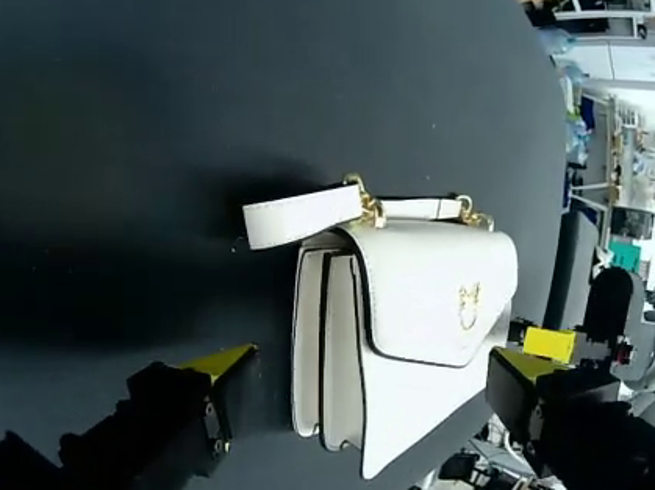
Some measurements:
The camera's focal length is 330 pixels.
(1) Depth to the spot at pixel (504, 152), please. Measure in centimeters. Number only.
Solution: 33.7
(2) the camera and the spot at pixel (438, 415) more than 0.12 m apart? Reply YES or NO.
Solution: YES
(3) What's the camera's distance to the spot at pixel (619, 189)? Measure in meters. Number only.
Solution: 3.064
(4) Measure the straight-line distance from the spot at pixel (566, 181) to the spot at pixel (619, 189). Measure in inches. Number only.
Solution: 36.6
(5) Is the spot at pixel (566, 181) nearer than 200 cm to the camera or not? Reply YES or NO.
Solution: NO
